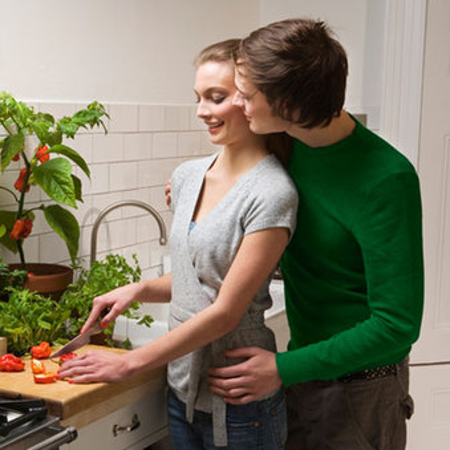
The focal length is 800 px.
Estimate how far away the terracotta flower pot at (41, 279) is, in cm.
238.0
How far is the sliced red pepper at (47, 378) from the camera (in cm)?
192.6
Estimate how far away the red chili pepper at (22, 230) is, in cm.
234.6
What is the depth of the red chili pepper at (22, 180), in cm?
236.7
